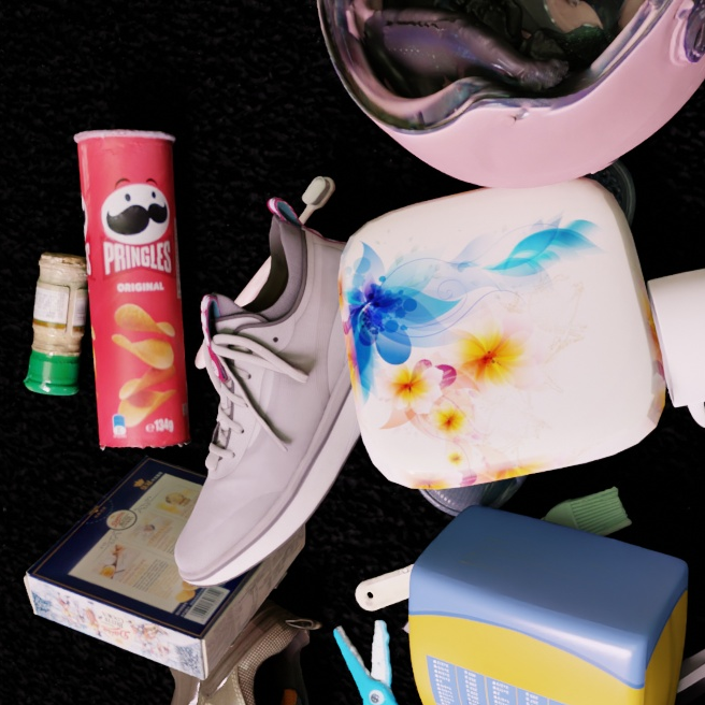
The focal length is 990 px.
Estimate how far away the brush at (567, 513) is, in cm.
70.9
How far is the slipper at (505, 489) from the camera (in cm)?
63.8
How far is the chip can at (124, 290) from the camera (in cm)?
74.5
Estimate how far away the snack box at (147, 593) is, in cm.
71.5
